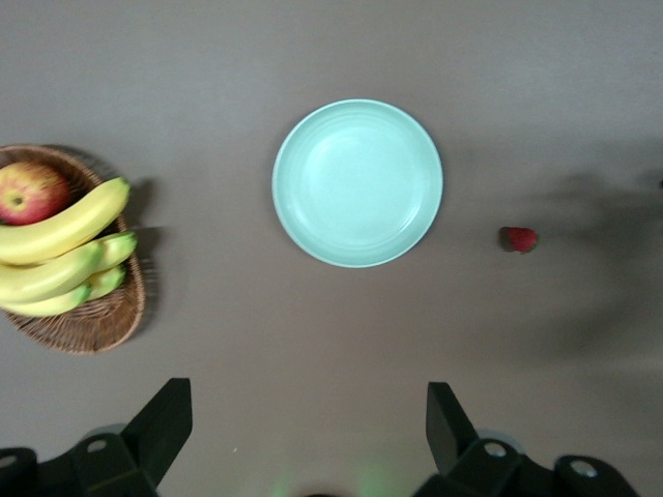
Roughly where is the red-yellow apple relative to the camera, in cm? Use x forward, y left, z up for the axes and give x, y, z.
[43.9, 33.2, 7.1]
